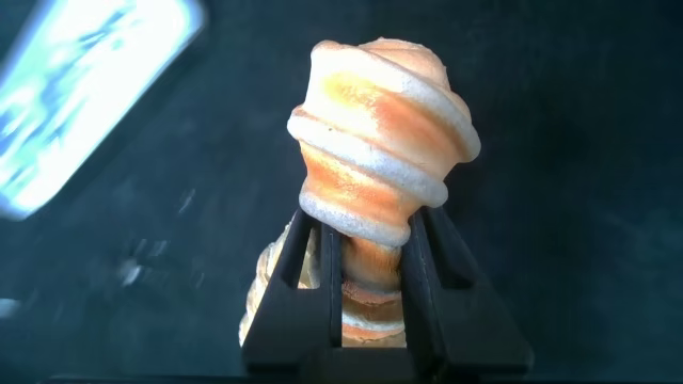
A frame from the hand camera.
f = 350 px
Operator: Roughly how far is pixel x=108, y=213 from pixel x=631, y=77 in the actual scene?
Robot: 22.4 cm
Operator: Which lies at a shorter distance from the camera: pixel x=273, y=362 or pixel x=606, y=232?
Robot: pixel x=273, y=362
Operator: how far away is pixel x=117, y=109 from the camera in this shot
Robot: 13.4 cm
Operator: Depth estimate for pixel x=601, y=134, please.
Robot: 13.1 cm
